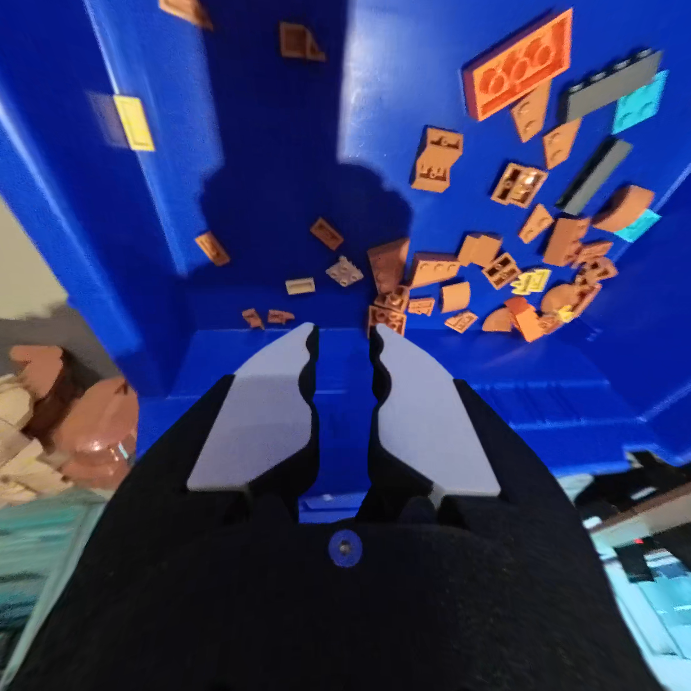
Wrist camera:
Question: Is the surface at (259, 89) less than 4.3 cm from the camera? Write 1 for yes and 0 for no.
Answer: 0

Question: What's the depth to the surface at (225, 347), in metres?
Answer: Roughly 0.175 m.

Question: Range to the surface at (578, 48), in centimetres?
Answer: It's 11.0 cm away.

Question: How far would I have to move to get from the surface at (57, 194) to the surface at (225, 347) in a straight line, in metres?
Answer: My estimate is 0.102 m.

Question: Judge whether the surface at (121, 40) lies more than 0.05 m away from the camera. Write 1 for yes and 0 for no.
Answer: 1

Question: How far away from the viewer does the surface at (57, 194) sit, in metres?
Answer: Maybe 0.083 m.

